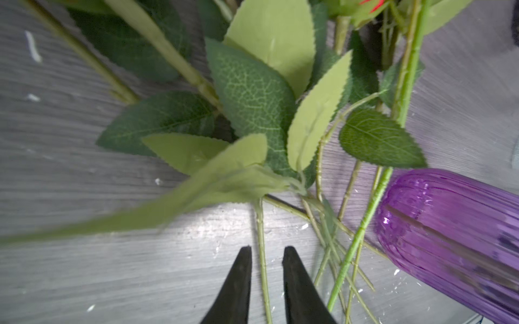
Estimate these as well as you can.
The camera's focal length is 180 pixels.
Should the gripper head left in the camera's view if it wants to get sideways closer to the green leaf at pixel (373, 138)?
no

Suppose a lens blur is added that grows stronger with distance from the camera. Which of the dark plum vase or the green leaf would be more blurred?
the dark plum vase

